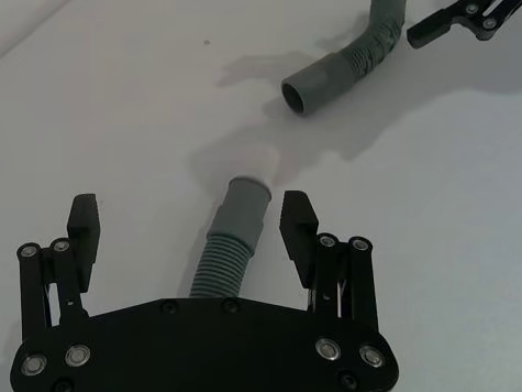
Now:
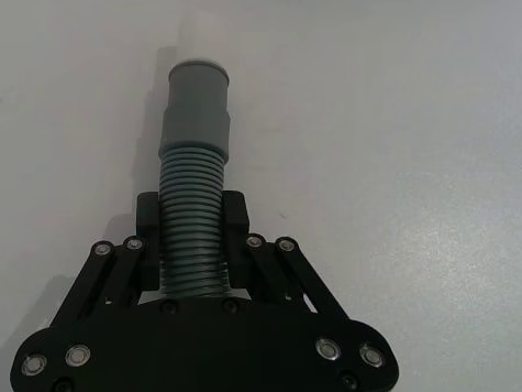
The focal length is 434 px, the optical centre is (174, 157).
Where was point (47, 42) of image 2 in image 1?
[132, 166]
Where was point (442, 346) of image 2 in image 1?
out of view
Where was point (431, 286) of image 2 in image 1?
[434, 371]
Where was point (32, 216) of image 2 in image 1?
[113, 290]
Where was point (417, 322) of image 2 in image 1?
out of view
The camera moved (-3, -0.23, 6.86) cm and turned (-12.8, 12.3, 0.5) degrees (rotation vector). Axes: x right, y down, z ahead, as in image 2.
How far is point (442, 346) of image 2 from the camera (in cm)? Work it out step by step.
In image 1: out of view, so can't triangulate
Estimated depth ≈ 16.9 cm
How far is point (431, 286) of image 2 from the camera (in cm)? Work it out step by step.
In image 1: (434, 371)
Lens distortion: small
Corrected for the turn = (434, 371) rotated by (12.8, -12.3, -0.5) degrees = (308, 246)
Parallax in x = 308 - 431 = -123 px
Pixels from centre = 308 - 174 = 134 px
Depth = (focal length × move right - pixels from centre × move ahead) / parallax = (434 × (-3) - 134 × 6.86) / (-123) = (-1302 - 919.24) / (-123) = -2221.24 / (-123) = 18.1 cm
